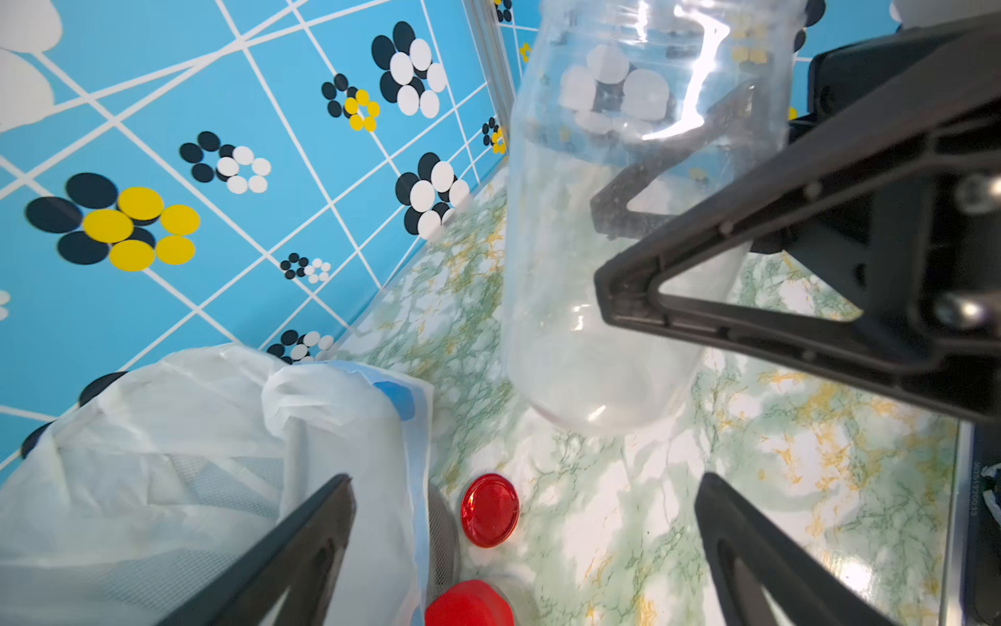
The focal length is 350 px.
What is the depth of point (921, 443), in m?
0.337
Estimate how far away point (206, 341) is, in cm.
47.6
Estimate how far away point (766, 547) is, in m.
0.069
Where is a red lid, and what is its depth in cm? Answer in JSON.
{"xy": [488, 512], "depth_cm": 38.4}
